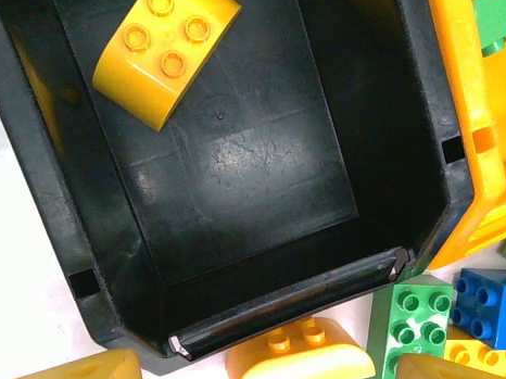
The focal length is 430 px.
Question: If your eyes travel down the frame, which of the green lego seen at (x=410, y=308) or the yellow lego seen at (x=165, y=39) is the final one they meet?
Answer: the green lego

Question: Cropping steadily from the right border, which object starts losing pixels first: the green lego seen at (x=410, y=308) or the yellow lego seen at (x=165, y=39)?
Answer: the green lego

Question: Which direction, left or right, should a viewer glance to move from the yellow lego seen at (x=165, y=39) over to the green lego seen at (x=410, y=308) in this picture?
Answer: right

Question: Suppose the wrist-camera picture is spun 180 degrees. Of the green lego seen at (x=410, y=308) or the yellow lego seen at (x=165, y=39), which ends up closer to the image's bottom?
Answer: the yellow lego

